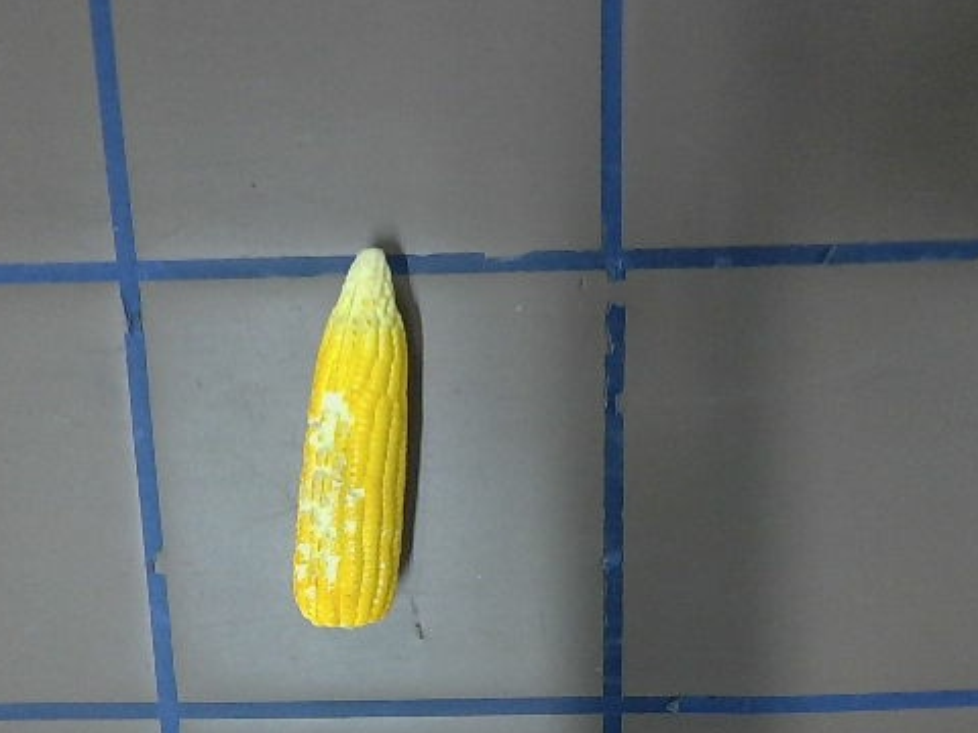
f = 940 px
Question: What is the longest dimension of the corn at (353, 453)?
Answer: 0.162 metres

Question: Work out how far the corn at (353, 453) is from the camera's viewpoint.
Answer: 0.391 metres

Question: Determine the physical width of the corn at (353, 453).
Answer: 0.042 metres

